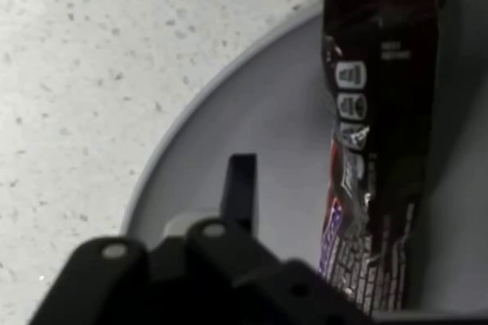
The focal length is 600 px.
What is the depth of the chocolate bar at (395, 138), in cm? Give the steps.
Actual size ≈ 2.6 cm
Endpoints: (334, 133), (430, 142)
Size in pixels = √((430 − 334)² + (142 − 133)²) = 96 px
Distance = focal length × actual size ÷ size in pixels = 600 × 2.6 ÷ 96 = 16.2 cm
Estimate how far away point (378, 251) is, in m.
0.172
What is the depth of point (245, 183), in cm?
14.5
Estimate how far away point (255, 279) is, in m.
0.096
